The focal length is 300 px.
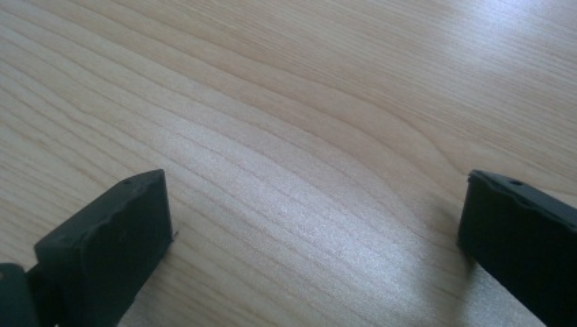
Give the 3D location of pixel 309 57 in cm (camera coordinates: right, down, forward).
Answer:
(0.9, -4.6, 13.0)

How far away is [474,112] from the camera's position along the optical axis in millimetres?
117

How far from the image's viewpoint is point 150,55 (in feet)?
0.430

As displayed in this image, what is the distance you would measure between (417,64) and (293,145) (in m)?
0.067

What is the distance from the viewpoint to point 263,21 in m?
0.141

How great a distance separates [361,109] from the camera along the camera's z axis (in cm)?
11.8

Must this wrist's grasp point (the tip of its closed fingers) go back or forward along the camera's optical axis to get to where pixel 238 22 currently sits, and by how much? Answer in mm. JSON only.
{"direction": "forward", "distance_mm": 28}

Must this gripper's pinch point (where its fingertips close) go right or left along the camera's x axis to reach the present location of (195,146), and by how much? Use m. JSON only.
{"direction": "left", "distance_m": 0.044}

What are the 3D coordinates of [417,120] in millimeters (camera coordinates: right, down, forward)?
(51, -17, 116)

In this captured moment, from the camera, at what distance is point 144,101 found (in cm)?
12.0

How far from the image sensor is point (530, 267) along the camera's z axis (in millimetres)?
64

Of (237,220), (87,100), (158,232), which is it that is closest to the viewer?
(158,232)

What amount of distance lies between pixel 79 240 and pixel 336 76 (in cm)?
10.6

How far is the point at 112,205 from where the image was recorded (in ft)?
0.210

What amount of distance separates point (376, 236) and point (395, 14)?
10.9 cm

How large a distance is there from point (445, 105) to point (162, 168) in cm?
11.2

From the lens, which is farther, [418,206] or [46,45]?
[46,45]

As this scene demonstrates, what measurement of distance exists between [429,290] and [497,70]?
0.099 meters

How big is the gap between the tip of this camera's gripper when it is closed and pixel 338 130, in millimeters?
22

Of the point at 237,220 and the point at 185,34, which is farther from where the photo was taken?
the point at 185,34

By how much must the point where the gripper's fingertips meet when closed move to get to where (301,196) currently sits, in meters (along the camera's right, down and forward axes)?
(-0.004, 0.005, -0.010)

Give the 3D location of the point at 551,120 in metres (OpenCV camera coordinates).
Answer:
(0.103, -0.017, 0.115)

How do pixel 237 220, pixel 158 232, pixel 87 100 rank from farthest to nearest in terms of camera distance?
pixel 87 100 > pixel 237 220 > pixel 158 232

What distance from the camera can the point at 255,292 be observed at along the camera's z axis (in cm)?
8.9

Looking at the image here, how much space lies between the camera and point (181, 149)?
0.362ft

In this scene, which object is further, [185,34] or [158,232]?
[185,34]

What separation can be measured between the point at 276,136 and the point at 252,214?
0.031 m
